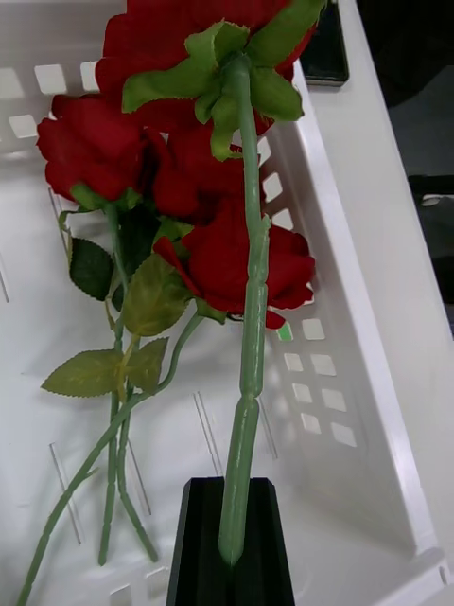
Question: What's the depth of the spot at pixel (x=98, y=553) in this frame? Give it in millimeters. Return JSON.
Answer: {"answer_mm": 259}

Question: Depth reading at the spot at pixel (x=416, y=325)? Give it in millimeters. Return JSON.
Answer: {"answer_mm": 362}

Question: For this image, is the spot at pixel (x=380, y=561) less than 400 mm away from the camera? Return JSON.
Answer: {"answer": true}

